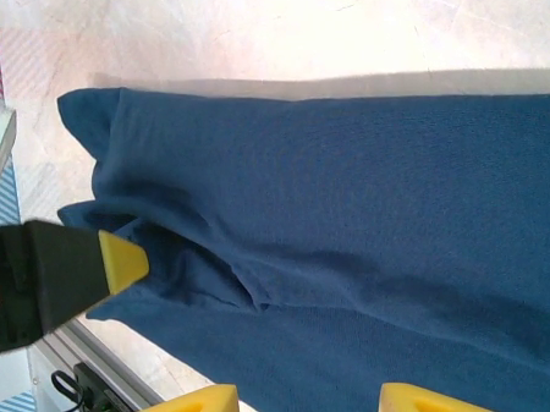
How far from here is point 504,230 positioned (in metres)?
0.172

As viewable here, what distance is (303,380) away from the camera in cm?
26.6

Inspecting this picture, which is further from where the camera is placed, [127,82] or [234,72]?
[127,82]

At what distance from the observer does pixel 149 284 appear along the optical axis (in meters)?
0.310

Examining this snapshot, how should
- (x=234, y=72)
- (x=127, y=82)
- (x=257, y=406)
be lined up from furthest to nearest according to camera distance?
(x=127, y=82) > (x=257, y=406) > (x=234, y=72)

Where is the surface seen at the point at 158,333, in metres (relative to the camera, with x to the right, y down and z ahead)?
(-0.093, 0.101, 0.382)

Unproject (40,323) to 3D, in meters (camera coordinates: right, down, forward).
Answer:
(-0.116, 0.058, 0.240)

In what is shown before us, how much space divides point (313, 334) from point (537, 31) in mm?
174

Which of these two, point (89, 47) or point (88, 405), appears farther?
point (88, 405)

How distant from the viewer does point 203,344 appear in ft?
1.108

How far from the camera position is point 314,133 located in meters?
0.225

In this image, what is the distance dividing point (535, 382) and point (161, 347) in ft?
0.941

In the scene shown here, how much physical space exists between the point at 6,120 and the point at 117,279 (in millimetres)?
101

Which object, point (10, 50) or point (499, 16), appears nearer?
point (499, 16)

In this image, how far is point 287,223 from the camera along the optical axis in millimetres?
241

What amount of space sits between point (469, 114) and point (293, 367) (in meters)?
0.170

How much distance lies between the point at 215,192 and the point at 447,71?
0.141m

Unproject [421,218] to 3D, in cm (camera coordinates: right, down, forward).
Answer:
(6.1, 0.5, 19.8)

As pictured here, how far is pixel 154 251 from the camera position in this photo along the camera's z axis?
309 millimetres

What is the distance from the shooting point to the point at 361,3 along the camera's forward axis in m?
0.203

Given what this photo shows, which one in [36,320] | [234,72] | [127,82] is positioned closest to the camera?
[36,320]

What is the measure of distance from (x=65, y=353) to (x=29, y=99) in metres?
0.293

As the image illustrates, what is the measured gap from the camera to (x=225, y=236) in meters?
0.268
